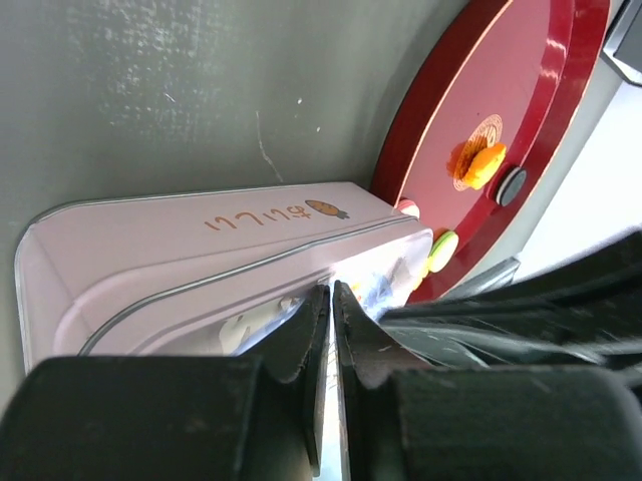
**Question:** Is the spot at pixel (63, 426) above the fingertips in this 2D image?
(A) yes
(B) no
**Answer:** B

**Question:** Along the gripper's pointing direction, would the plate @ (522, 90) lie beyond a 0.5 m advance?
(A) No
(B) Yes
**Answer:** A

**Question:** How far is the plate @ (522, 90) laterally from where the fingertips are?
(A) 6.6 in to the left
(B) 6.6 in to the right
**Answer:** B

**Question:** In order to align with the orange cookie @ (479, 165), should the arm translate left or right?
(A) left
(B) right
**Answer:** B

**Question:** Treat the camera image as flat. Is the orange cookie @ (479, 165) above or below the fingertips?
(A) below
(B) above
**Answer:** B

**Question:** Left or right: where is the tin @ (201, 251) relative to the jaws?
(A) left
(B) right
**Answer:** A

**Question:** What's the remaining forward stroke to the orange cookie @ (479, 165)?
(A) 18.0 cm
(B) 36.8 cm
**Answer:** A

